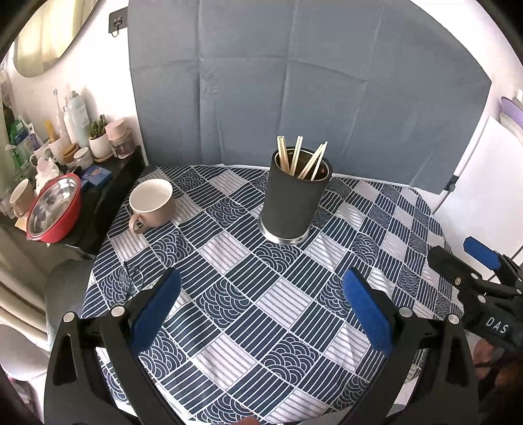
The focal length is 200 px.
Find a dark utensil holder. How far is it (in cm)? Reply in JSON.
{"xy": [296, 203], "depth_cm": 33.4}
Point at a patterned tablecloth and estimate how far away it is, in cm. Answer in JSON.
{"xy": [229, 262], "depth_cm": 37.1}
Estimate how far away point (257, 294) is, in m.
0.333
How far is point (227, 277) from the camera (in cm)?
34.9
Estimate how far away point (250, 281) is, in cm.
34.8
